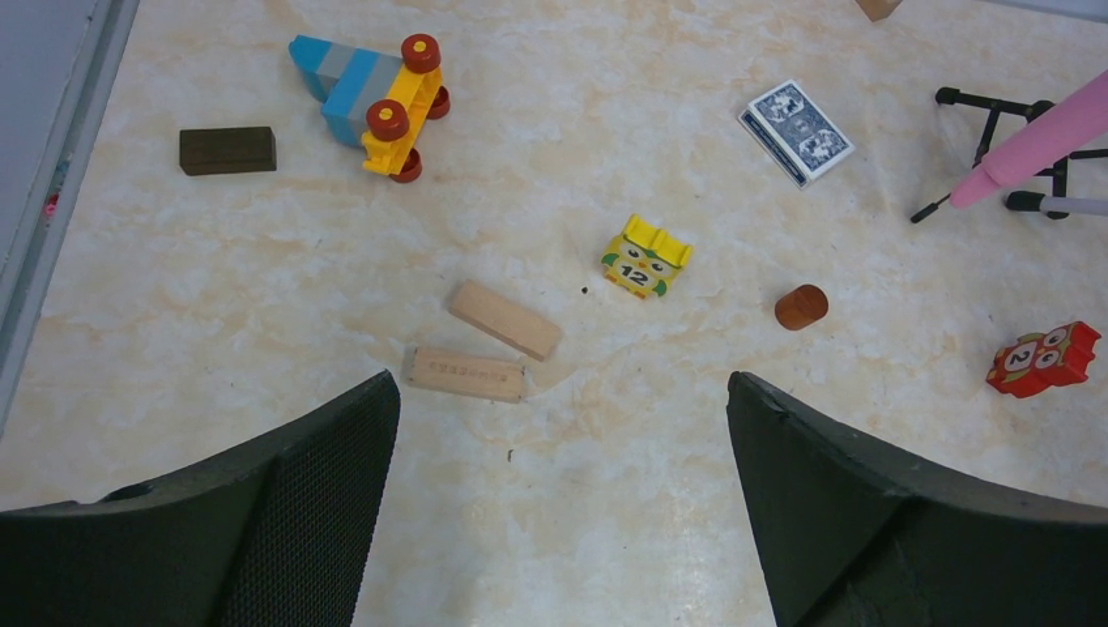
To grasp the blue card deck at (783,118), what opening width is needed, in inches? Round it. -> Around 4 inches, I'd say.
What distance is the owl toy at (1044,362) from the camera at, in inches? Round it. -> Around 17 inches.
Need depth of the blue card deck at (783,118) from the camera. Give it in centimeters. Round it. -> It's roughly 50 centimeters from the lens.
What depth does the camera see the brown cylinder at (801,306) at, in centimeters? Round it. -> 43 centimeters, roughly.
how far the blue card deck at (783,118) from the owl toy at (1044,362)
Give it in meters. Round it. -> It's about 0.28 meters.
